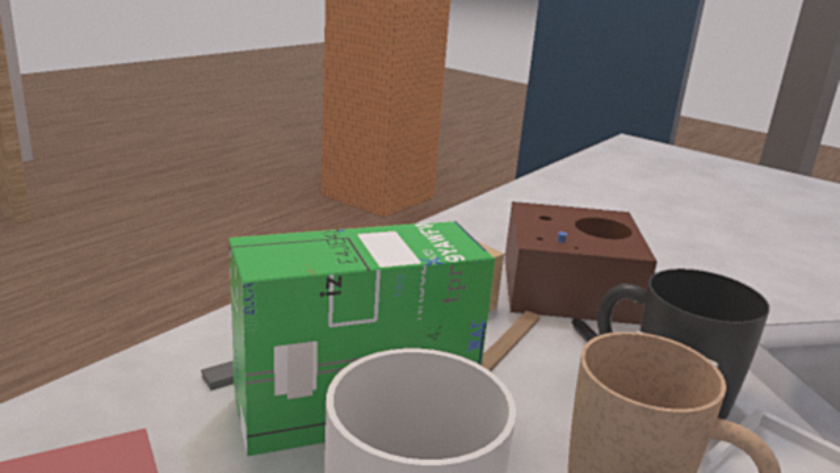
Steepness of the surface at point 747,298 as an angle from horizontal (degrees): 89°
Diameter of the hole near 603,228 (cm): 5 centimetres
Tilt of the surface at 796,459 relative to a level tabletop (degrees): 0°
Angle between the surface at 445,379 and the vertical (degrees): 0°
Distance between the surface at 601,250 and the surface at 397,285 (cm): 23 centimetres
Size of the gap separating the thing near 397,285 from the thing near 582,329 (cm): 12 centimetres
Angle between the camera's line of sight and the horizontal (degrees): 23°
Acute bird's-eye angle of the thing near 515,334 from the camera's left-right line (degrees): 59°
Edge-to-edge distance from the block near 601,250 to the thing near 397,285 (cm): 10 centimetres
